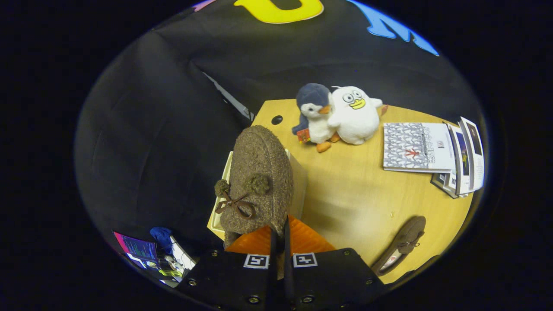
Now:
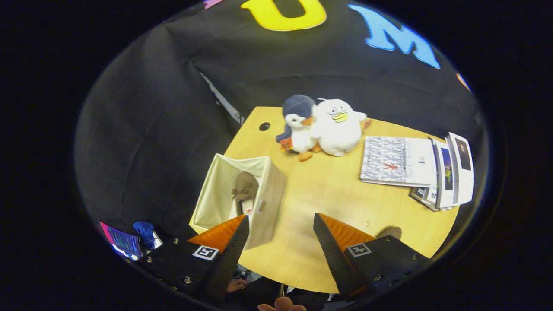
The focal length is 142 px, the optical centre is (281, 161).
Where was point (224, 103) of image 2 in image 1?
[232, 101]
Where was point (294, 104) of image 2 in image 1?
[309, 93]
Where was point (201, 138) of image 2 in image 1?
[213, 138]
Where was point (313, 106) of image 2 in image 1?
[329, 94]
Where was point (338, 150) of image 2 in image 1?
[358, 138]
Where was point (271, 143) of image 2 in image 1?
[287, 136]
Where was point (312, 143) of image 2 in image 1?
[330, 133]
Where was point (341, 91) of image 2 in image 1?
[351, 79]
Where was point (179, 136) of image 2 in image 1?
[189, 138]
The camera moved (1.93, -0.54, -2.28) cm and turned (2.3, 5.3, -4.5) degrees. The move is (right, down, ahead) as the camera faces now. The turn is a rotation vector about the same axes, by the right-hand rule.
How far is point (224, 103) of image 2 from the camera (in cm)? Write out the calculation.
Match in image 1: (232, 101)
Lens distortion: too large to triangulate
Depth by eye: about 90.4 cm
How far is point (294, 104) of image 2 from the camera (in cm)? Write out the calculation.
Match in image 1: (309, 93)
Lens distortion: too large to triangulate
Depth by eye: about 34.5 cm
